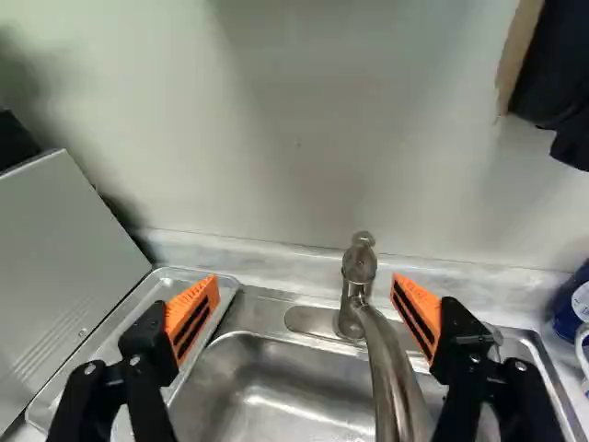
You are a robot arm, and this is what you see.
Q: Depth to point (524, 392), please. In centimeters, please.
A: 8.7 cm or so.
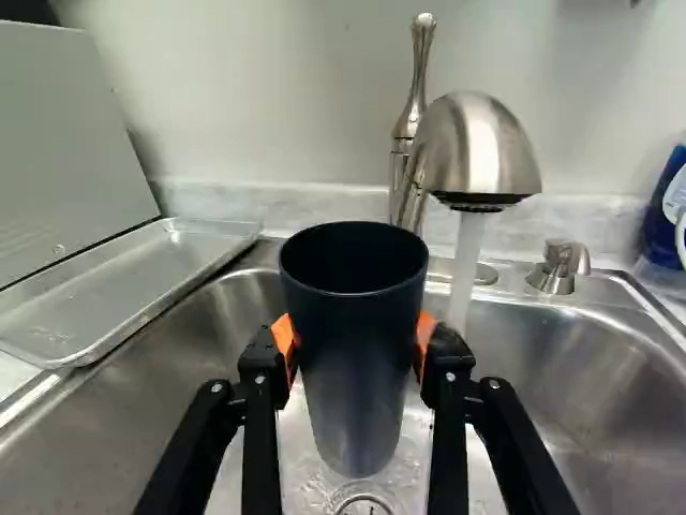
Q: Depth to point (394, 398), please. In centimeters, please.
A: 14.6 cm or so.
